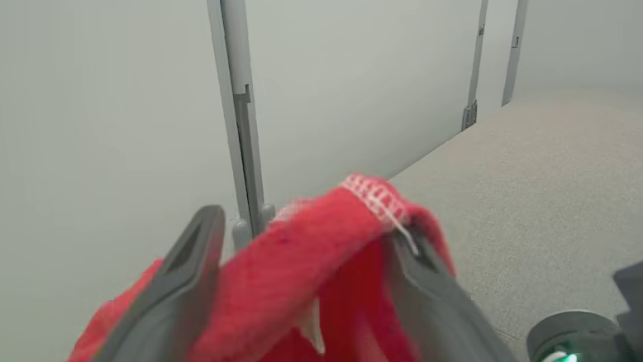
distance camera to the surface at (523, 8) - 123.0 centimetres
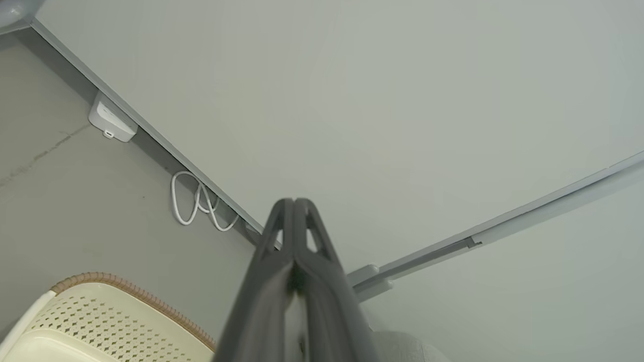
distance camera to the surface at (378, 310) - 105.4 centimetres
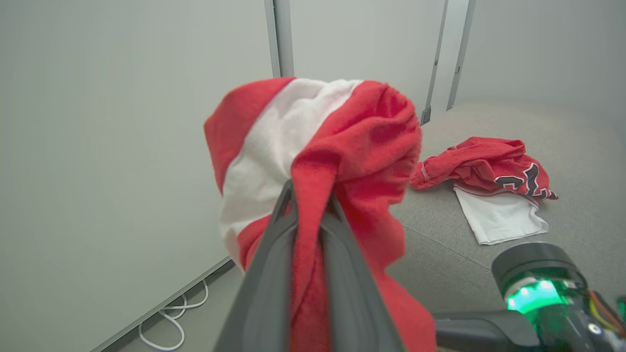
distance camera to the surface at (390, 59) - 101.8 centimetres
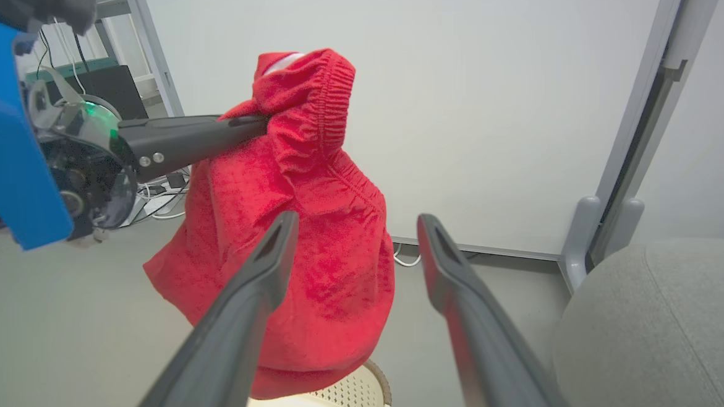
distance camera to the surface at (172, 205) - 119.8 centimetres
